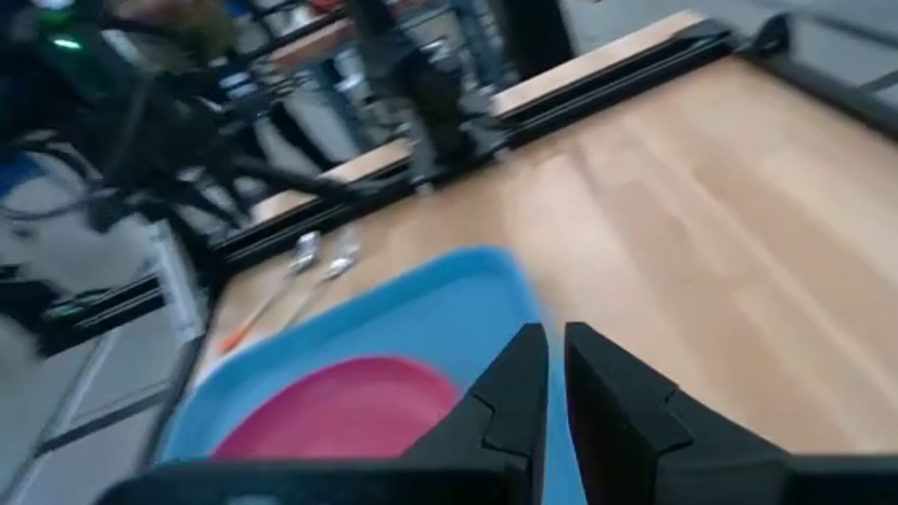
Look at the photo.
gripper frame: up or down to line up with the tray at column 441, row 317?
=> down
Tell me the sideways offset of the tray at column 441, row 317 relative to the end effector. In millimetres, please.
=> left: 82
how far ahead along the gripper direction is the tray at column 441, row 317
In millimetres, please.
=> 335
